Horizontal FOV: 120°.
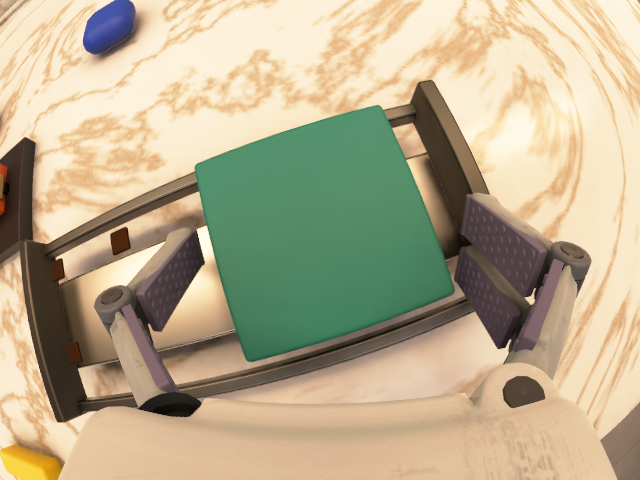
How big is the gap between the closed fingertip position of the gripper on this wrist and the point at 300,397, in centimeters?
10.0

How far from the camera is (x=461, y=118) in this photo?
18.8cm

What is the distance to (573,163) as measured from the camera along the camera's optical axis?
0.180 m

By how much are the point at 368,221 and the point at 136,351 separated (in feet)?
0.275

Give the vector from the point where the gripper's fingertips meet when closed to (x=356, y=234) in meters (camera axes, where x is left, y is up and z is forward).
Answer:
(-0.007, 0.003, -0.025)

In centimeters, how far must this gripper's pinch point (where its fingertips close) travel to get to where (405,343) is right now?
8.3

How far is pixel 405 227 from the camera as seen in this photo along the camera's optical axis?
0.105 meters

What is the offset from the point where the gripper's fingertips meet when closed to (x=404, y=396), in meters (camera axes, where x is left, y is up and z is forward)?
(-0.045, -0.093, 0.032)

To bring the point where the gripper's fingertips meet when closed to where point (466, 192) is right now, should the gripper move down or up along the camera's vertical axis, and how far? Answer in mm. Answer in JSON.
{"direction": "up", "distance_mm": 23}

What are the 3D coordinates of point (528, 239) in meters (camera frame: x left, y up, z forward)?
(-0.065, 0.000, 0.080)

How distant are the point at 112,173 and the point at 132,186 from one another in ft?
0.087

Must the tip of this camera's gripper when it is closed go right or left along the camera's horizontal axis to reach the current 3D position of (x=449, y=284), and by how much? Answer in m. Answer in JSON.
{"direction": "right", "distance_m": 0.041}

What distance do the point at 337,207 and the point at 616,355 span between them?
0.266 metres

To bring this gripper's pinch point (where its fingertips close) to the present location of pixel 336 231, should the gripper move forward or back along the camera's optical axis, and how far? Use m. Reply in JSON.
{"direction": "back", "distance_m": 0.024}

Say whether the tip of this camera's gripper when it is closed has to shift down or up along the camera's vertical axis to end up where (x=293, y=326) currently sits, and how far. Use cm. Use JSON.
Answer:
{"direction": "down", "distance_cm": 2.9}

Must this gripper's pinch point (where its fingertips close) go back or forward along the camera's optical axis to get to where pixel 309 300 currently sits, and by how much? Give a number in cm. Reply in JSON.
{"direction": "back", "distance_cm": 2.7}

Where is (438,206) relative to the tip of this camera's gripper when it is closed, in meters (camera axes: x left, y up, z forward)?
(-0.057, 0.019, 0.022)

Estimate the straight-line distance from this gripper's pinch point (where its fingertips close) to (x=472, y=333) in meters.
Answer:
0.111

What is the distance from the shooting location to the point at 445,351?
16.5 cm

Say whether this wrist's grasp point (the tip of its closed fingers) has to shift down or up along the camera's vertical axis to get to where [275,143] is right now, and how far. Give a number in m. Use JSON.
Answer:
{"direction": "up", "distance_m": 0.038}
